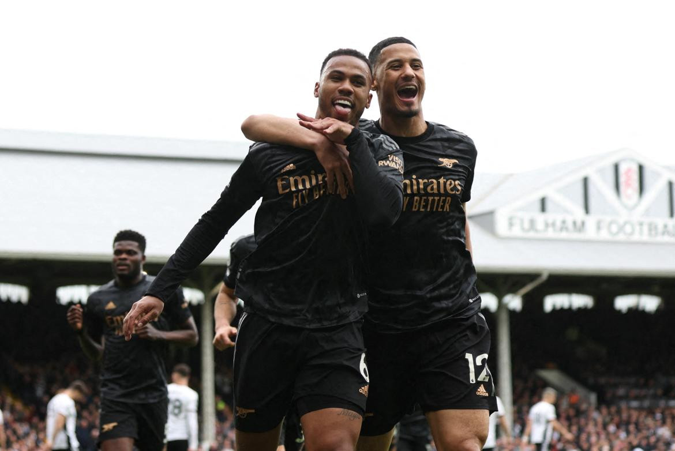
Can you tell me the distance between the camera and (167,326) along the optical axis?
8.31 m

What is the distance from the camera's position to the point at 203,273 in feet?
72.4

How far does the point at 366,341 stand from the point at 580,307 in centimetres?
3326

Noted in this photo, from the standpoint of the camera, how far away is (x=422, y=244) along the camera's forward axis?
5.07m

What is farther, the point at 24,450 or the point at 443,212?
the point at 24,450

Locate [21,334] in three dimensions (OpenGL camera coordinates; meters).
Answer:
(-8.46, -2.91, -28.70)

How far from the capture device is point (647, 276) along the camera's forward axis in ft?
85.9

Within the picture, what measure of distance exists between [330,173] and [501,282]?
21403 millimetres

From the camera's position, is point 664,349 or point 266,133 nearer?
point 266,133

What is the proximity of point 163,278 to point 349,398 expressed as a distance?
39.8 inches

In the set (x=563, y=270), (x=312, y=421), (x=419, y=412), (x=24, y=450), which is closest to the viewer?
(x=312, y=421)

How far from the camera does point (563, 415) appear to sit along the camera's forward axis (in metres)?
27.8

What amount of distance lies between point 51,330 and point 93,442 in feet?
30.5

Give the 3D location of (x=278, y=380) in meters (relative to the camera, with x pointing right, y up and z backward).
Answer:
(-0.26, -0.67, -4.64)

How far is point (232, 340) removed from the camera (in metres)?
5.86

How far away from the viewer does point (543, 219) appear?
2684 cm

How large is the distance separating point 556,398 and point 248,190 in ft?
89.3

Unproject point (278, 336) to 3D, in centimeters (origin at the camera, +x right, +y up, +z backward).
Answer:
(-25, -47, -458)

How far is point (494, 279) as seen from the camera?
26.3m

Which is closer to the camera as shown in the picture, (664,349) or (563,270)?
(563,270)

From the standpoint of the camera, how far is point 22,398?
25.1 m

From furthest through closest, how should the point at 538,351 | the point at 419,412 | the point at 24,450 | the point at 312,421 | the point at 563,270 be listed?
the point at 538,351 → the point at 563,270 → the point at 24,450 → the point at 419,412 → the point at 312,421

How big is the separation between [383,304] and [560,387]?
94.0ft
